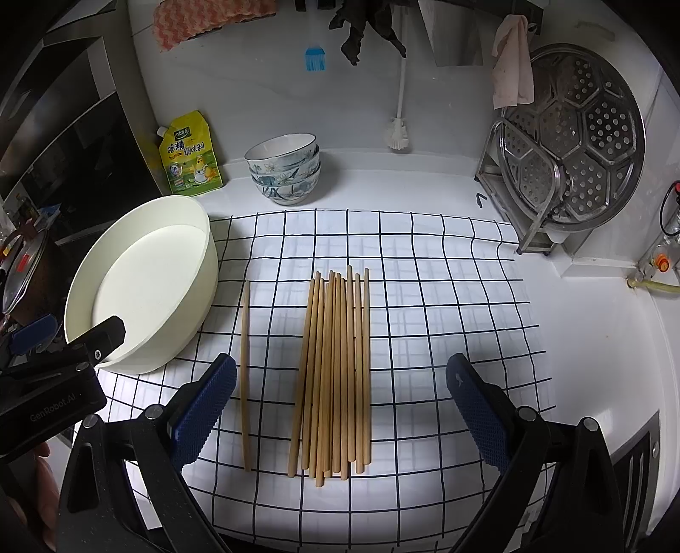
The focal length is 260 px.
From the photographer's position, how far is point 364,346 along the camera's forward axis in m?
0.288

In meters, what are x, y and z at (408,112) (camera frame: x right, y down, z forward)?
(0.122, -0.327, 0.387)

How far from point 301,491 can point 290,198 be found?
404 millimetres

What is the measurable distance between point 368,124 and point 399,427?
48.4 centimetres

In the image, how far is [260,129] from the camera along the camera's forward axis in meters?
0.413

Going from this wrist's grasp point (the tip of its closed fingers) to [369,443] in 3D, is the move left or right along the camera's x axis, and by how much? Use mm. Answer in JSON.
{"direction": "right", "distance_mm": 27}

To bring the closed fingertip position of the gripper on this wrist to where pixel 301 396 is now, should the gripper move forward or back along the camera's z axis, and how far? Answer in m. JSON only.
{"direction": "forward", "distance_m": 0.130}

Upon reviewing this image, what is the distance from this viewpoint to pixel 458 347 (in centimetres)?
28.5

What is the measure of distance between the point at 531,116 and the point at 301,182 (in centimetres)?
40.2

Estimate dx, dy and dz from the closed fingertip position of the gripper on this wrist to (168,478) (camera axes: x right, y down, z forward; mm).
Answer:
(-43, 9, -89)

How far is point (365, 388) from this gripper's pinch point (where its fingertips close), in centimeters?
15.2

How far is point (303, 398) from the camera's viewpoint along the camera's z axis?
0.851 feet

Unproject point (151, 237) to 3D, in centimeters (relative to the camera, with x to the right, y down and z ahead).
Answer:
(-33.9, -9.5, 37.0)

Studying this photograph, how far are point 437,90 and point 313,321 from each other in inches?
17.59

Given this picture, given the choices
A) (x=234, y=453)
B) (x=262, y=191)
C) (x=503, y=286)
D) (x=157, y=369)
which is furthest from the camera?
(x=262, y=191)

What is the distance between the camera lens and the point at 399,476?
210 mm

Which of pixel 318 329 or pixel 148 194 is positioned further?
pixel 148 194

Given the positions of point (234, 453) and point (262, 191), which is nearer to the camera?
point (234, 453)

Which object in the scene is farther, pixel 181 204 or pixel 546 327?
pixel 181 204

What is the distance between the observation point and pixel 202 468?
0.207m

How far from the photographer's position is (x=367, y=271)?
1.132ft

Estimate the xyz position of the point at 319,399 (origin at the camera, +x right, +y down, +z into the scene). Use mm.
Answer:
(-23, 114, 258)

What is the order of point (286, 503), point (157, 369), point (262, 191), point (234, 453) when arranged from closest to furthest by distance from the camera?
point (286, 503), point (234, 453), point (157, 369), point (262, 191)

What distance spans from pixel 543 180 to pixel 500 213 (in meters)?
0.137

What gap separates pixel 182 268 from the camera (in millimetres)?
330

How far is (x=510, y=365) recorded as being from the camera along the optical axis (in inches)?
10.44

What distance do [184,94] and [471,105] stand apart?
0.546 metres
